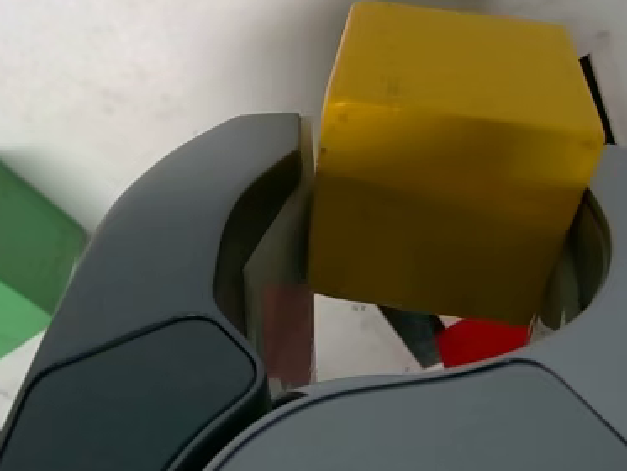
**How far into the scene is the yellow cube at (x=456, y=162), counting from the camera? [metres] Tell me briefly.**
Roughly 0.092 m from the viewpoint.

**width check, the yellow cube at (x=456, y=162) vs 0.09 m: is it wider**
No

